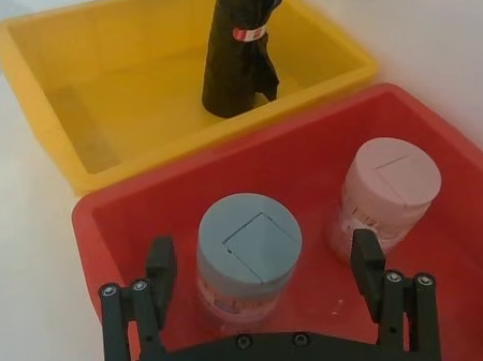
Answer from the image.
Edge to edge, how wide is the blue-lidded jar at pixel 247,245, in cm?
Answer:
About 4.6 cm across.
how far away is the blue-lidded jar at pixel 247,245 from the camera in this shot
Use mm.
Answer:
Approximately 193 mm.
